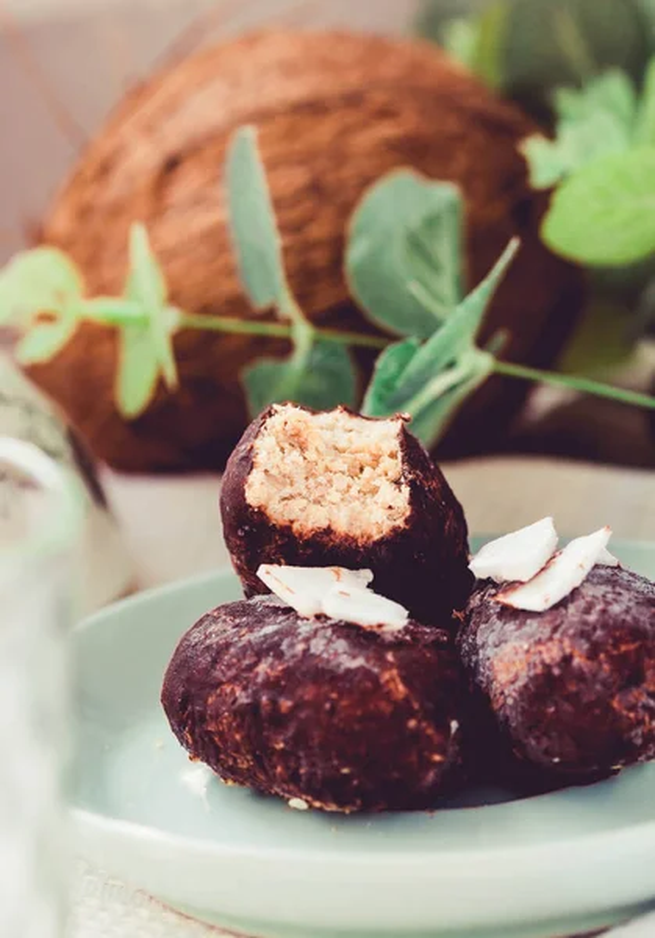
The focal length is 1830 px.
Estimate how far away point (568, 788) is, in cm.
25.4
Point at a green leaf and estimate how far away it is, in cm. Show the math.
Location: (254, 222)
Edges: (239, 128), (268, 308)
Size in pixels = √((268 - 239)² + (308 - 128)²) = 182 px
Physical size ≈ 3.4 cm
Depth = focal length · physical size / size in pixels = 1830 · 3.4 / 182 = 34.2 cm
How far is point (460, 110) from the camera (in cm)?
42.7
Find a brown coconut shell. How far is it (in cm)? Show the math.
Location: (313, 196)
Edges: (36, 369), (529, 125)
Size in pixels = √((529 - 36)² + (369 - 125)²) = 550 px
Physical size ≈ 12.8 cm
Depth = focal length · physical size / size in pixels = 1830 · 12.8 / 550 = 42.6 cm
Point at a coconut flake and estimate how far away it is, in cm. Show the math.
Location: (333, 596)
Edges: (258, 572), (408, 616)
Size in pixels = √((408 - 258)² + (616 - 572)²) = 156 px
Physical size ≈ 2.2 cm
Depth = focal length · physical size / size in pixels = 1830 · 2.2 / 156 = 25.8 cm
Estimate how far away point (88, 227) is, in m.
0.44
